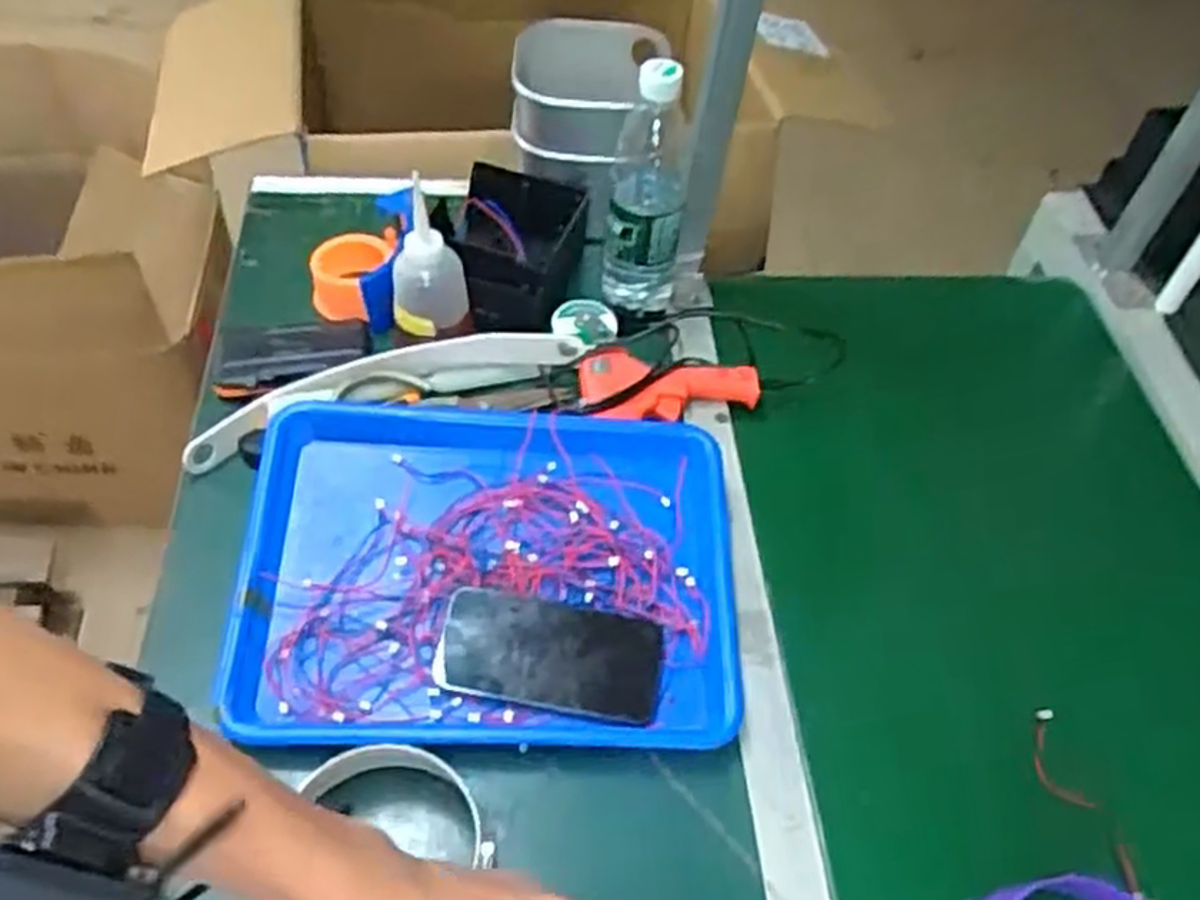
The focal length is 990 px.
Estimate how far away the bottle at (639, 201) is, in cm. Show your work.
Opposite edges: (666, 57), (632, 313)
Real size across the view ~ 22.0 cm
Apparent size = sqrt((666 - 632)**2 + (313 - 57)**2) = 258 px
Distance from the camera = focal length * real size / apparent size = 990 * 22.0 / 258 = 84.4 cm
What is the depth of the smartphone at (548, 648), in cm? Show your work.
Opposite edges: (438, 636), (660, 678)
Real size across the view ~ 15.1 cm
Apparent size = sqrt((660 - 438)**2 + (678 - 636)**2) = 226 px
Distance from the camera = focal length * real size / apparent size = 990 * 15.1 / 226 = 66.1 cm
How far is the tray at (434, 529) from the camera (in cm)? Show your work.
Opposite edges: (234, 588), (734, 591)
Real size across the view ~ 35.2 cm
Apparent size = sqrt((734 - 234)**2 + (591 - 588)**2) = 500 px
Distance from the camera = focal length * real size / apparent size = 990 * 35.2 / 500 = 69.7 cm
